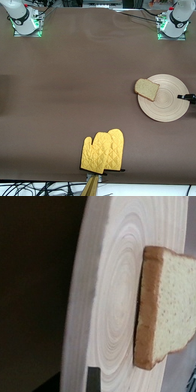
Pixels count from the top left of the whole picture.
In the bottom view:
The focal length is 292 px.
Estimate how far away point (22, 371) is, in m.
0.184
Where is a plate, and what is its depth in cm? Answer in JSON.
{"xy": [128, 241], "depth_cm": 20.1}
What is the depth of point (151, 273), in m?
0.239
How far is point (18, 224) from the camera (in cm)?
15.2
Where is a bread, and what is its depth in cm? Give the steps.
Position in the image: (170, 301)
Edge pixels: (163, 359), (175, 252)
Apparent size = sqrt((175 - 163)^2 + (359 - 252)^2) = 108 px
Physical size: about 9.9 cm
Depth = focal length * physical size / apparent size = 292 * 9.9 / 108 = 26.8 cm
